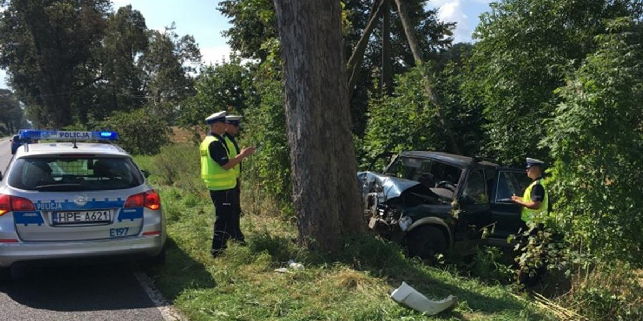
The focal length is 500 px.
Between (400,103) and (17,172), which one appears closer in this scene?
(17,172)

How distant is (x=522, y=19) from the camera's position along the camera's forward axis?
8.23 meters

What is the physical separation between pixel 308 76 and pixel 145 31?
158 ft

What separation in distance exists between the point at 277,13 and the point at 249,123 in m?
5.39

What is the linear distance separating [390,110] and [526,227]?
12.4ft

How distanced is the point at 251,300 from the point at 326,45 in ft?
9.37

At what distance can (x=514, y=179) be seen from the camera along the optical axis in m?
7.26

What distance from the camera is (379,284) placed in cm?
493

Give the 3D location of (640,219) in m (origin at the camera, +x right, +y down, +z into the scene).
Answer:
(3.12, 0.58, 4.93)

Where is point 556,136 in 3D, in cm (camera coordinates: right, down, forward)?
(252, -25, 539)

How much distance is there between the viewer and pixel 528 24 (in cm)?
823

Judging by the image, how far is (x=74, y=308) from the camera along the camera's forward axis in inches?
183

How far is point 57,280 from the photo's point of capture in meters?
5.48

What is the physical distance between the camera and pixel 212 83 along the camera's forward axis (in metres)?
19.9

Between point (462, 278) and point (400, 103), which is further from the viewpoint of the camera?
point (400, 103)

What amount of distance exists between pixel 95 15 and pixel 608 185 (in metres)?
51.5

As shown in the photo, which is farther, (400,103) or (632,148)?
(400,103)

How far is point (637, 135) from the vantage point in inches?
204

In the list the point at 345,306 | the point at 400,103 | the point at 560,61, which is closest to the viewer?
the point at 345,306

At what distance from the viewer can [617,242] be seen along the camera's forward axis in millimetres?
5078

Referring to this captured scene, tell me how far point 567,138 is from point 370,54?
19.3 metres

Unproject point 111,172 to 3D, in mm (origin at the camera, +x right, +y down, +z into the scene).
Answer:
(-2322, 127, 5582)

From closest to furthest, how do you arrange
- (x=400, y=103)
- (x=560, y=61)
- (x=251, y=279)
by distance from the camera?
1. (x=251, y=279)
2. (x=560, y=61)
3. (x=400, y=103)
